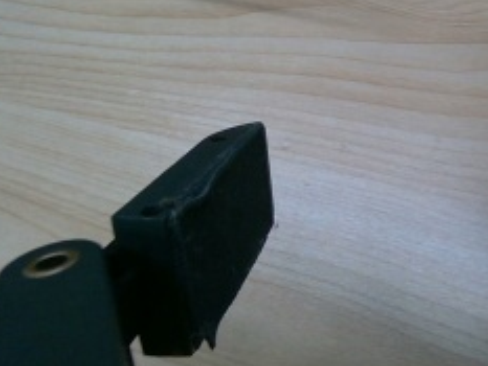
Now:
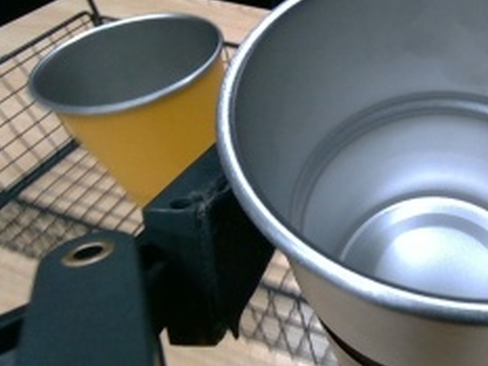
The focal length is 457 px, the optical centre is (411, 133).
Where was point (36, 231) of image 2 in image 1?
out of view
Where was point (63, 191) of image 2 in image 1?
out of view
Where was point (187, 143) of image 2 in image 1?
out of view
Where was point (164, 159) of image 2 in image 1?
out of view
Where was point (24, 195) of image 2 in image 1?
out of view
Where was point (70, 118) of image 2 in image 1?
out of view
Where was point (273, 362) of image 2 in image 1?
out of view
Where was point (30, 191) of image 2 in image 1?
out of view
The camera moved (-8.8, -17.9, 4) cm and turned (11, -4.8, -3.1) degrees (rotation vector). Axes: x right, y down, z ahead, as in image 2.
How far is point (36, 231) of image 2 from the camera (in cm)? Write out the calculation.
Match in image 1: out of view, so can't triangulate
Depth ≈ 27.7 cm
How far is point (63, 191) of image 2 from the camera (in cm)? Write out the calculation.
Match in image 1: out of view, so can't triangulate
Depth ≈ 29.8 cm
